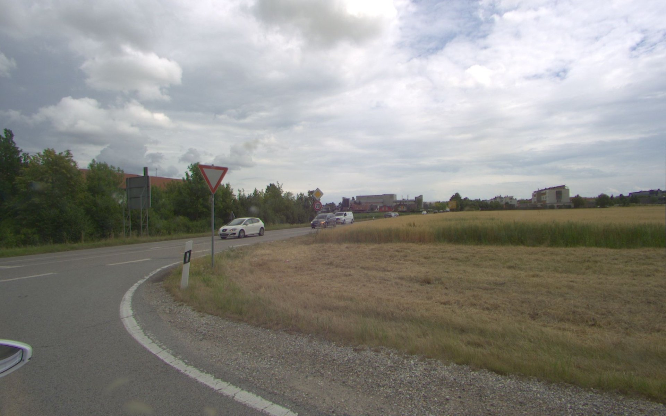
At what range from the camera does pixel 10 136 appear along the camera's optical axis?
3021 centimetres

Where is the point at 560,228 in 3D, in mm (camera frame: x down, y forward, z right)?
(613, 15139, 10090)

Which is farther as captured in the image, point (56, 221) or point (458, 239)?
point (56, 221)

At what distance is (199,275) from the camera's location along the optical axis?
7976 mm

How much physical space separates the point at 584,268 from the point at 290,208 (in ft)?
171

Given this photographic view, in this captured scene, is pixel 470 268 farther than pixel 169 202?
No

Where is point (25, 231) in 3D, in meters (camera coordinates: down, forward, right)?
(1.19, 24.55, -22.20)

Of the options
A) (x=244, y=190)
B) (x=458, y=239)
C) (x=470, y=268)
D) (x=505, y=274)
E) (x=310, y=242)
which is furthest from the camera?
(x=244, y=190)

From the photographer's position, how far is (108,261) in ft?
38.1

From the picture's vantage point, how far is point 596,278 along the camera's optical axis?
320 inches

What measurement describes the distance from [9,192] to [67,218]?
26.6 ft

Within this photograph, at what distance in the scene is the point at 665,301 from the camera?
20.0 feet

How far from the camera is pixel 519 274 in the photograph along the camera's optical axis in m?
8.65

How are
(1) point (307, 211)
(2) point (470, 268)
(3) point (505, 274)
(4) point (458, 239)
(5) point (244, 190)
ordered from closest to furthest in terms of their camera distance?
1. (3) point (505, 274)
2. (2) point (470, 268)
3. (4) point (458, 239)
4. (5) point (244, 190)
5. (1) point (307, 211)

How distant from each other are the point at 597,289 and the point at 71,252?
70.2ft

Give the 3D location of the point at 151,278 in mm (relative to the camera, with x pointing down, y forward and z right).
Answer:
(1549, 8515, -4548)

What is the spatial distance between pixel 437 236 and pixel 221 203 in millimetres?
33505

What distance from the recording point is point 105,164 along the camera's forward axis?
3604 cm

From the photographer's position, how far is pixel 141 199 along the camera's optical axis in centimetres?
2561

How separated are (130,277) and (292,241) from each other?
417 inches

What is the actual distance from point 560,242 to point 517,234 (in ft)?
5.40

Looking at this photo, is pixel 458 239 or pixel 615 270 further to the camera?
pixel 458 239

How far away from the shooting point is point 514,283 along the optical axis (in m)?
7.38
